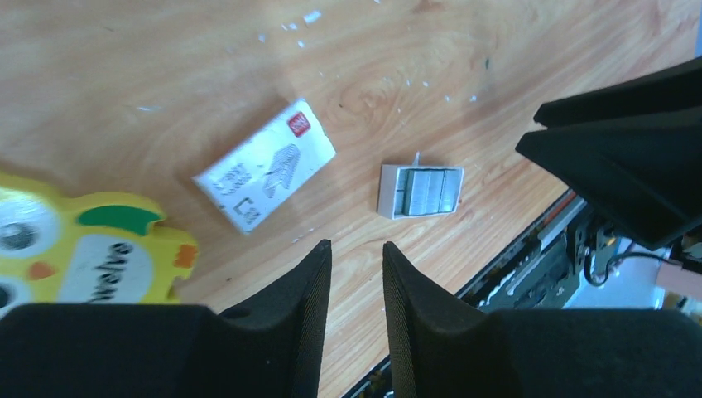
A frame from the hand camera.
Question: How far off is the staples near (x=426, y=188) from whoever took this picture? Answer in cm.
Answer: 21.2 centimetres

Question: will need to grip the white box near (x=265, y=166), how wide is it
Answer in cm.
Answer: 2.9 centimetres

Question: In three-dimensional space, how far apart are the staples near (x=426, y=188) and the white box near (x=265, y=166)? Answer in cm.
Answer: 10.3 centimetres

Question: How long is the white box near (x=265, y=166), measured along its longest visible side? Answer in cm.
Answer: 5.5 centimetres

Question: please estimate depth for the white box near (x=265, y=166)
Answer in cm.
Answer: 14.5 centimetres

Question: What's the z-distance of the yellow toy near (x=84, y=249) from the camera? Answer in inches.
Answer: 4.4 inches

